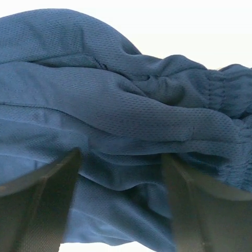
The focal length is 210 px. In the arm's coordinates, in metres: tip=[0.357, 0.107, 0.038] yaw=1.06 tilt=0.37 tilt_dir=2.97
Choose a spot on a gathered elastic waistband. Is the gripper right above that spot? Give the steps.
Gathered elastic waistband: at (245, 89)
Spot straight below the gripper: (121, 152)
Offset right in the image ≈ 0.070 m
Offset up in the image ≈ 0.053 m
Image right, in the arm's axes = (cos(yaw), sin(yaw)) = (cos(1.06), sin(1.06)) = (0.489, 0.872)
Image up, in the arm's axes = (-sin(yaw), cos(yaw)) = (-0.872, 0.489)
Move = offset right × image right + offset up × image up = 0.070 × (0.489, 0.872) + 0.053 × (-0.872, 0.489) = (-0.012, 0.087) m
Goal = tip + move = (0.357, 0.107) + (-0.012, 0.087) = (0.345, 0.194) m
Distance to move = √((-0.012)² + 0.087²) = 0.088 m
Lined up (within 0.02 m)? 0.088 ≥ 0.02, so no
